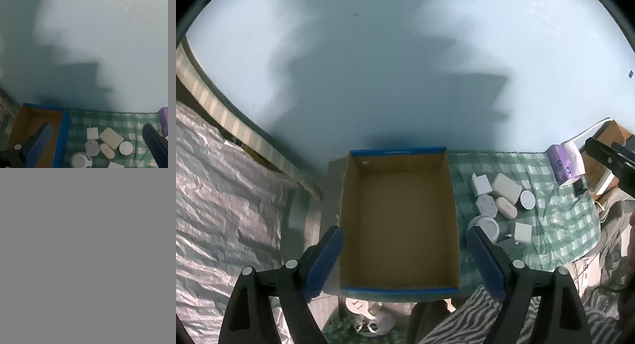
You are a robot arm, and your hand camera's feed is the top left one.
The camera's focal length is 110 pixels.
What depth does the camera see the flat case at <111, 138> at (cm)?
41.0 centimetres
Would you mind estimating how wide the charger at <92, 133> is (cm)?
4.8 centimetres
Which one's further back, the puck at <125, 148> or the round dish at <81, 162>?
the puck
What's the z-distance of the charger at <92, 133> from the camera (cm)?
42.3 centimetres
